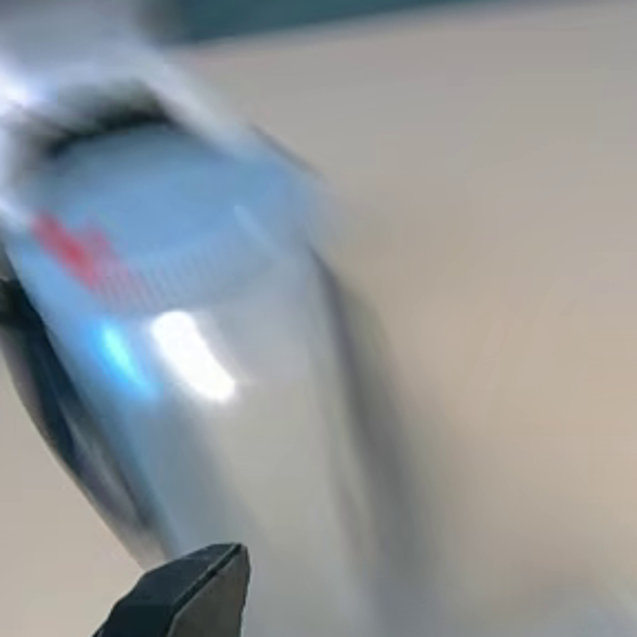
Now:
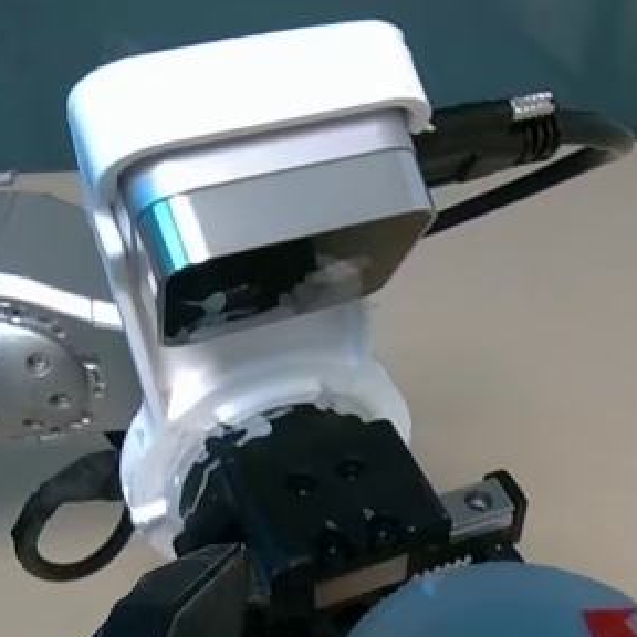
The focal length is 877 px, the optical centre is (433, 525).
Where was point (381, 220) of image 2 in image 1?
out of view
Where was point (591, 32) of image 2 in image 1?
out of view
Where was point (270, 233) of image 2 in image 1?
out of view
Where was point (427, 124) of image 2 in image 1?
out of view
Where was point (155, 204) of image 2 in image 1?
out of view
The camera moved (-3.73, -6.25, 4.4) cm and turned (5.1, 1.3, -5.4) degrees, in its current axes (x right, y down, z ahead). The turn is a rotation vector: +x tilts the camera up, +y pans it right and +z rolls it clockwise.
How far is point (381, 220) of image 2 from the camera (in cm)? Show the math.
Match in image 1: out of view, so can't triangulate
Depth by eye ≈ 12.6 cm
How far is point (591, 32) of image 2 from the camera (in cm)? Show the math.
Match in image 1: out of view, so can't triangulate
Depth by eye ≈ 116.3 cm
